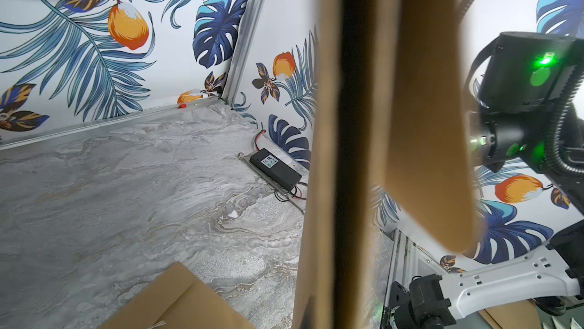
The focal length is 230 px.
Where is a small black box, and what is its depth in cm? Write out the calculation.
Position in the image: (264, 160)
Edge pixels: (255, 153), (295, 184)
Span in pixels = √((295 − 255)² + (184 − 153)²) = 51 px
Actual span ≈ 13.9 cm
Distance = focal length × actual span ÷ span in pixels = 230 × 13.9 ÷ 51 = 62.7 cm
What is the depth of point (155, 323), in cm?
33.1
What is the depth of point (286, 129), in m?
0.818
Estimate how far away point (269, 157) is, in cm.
67.2
